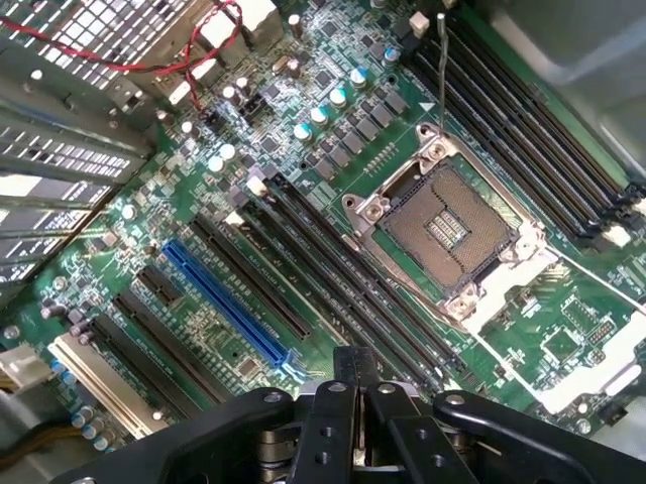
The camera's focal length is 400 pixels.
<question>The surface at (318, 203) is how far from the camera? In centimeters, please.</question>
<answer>I'd estimate 21.8 centimeters.</answer>
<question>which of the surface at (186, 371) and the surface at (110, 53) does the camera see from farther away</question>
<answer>The surface at (186, 371) is farther.</answer>
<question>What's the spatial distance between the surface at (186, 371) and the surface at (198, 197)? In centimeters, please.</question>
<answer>Best guess: 9.6 centimeters.</answer>
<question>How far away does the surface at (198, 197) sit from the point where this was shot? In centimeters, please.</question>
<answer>It's roughly 22.0 centimeters from the lens.</answer>
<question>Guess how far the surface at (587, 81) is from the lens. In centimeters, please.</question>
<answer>Looks like 19.1 centimeters.</answer>
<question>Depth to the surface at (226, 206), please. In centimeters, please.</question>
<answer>22.0 centimeters from the camera.</answer>
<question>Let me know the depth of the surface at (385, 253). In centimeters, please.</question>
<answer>That's 21.7 centimeters.</answer>
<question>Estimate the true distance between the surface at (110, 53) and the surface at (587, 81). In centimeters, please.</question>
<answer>About 22.1 centimeters apart.</answer>
